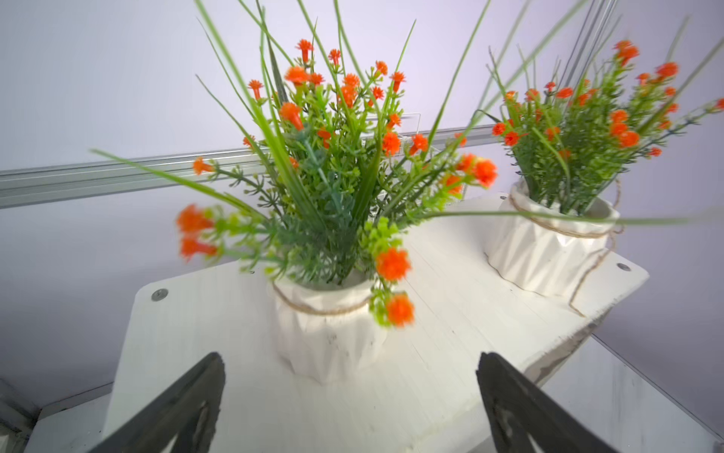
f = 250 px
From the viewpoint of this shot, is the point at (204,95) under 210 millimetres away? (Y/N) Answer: N
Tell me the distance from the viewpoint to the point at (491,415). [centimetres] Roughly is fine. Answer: 9 centimetres
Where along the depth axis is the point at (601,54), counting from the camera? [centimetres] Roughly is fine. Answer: 56 centimetres
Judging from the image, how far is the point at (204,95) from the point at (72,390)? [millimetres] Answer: 583 millimetres
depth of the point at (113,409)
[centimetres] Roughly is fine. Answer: 16 centimetres
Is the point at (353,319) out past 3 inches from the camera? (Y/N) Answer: Y
